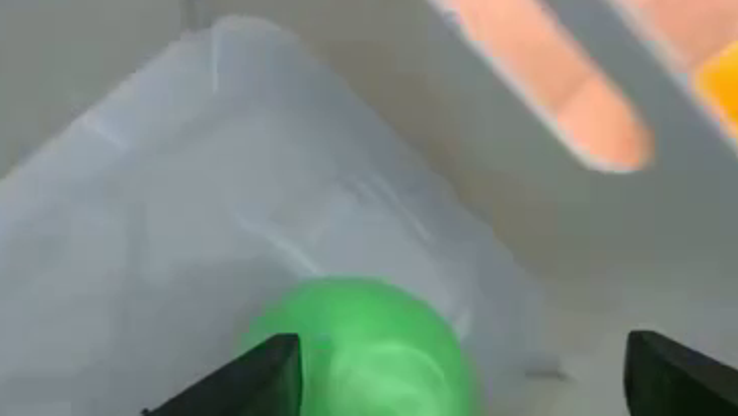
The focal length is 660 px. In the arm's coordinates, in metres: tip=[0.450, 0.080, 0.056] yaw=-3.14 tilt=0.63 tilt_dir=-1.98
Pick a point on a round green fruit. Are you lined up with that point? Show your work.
Round green fruit: pixel (363, 400)
Spot straight below the gripper: (423, 361)
Offset right in the picture ≈ -0.011 m
Offset up in the picture ≈ -0.007 m
Picture right, in the arm's axes = (cos(yaw), sin(yaw)) = (cos(-3.14), sin(-3.14)) = (-1.000, -0.002)
Picture up, in the arm's axes = (-sin(yaw), cos(yaw)) = (0.002, -1.000)
Move = offset right × picture right + offset up × picture up = -0.011 × (-1.000, -0.002) + (-0.007) × (0.002, -1.000) = (0.011, 0.007) m
New position = tip + move = (0.450, 0.080) + (0.011, 0.007) = (0.461, 0.087) m
Distance to move = √(0.011² + 0.007²) = 0.013 m
Lined up (within 0.02 m)? 0.013 < 0.02, so yes
